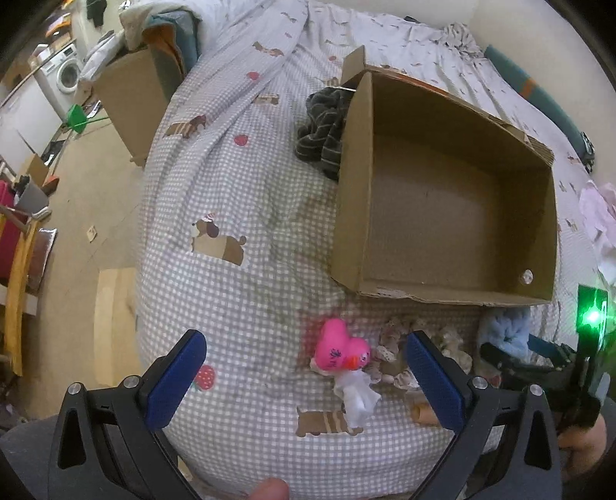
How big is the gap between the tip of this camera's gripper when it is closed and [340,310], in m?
0.09

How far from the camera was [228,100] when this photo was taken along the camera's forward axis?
1.026ft

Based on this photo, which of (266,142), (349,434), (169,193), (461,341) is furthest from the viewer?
(266,142)

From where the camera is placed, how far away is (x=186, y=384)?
82 millimetres

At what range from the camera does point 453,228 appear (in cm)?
25.7

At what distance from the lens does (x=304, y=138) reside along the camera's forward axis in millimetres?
271

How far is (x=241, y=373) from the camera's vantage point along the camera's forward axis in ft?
0.65

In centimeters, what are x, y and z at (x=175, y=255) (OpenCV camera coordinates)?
(-14.0, -0.7, 22.9)

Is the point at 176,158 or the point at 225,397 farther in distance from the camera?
the point at 176,158

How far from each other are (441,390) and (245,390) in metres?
0.18

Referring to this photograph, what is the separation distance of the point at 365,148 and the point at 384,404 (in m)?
0.23

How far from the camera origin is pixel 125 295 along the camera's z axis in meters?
0.54

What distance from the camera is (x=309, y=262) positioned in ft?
0.80

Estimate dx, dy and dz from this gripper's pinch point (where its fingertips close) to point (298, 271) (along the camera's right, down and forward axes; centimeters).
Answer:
(-0.6, -2.6, 10.2)

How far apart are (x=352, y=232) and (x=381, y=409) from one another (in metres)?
0.17

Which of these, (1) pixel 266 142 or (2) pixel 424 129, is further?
(1) pixel 266 142

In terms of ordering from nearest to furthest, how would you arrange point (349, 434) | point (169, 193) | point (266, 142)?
point (349, 434) < point (169, 193) < point (266, 142)

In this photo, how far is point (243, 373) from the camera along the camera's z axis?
198 mm

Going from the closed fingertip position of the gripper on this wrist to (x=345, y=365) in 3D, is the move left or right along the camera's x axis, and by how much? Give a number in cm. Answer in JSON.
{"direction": "right", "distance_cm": 3.2}

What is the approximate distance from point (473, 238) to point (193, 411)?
380 millimetres

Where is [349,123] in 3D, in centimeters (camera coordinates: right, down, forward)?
(4.5, -14.3, 21.2)

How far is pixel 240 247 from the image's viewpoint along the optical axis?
9.23 inches

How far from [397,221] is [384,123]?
115mm

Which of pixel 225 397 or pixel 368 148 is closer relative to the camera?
pixel 368 148

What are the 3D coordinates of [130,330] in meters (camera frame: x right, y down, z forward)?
(-0.486, 0.192, 0.508)

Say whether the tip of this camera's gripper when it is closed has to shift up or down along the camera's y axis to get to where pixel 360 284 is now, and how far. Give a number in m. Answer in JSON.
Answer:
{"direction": "up", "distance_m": 0.021}

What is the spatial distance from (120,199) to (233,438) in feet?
3.59
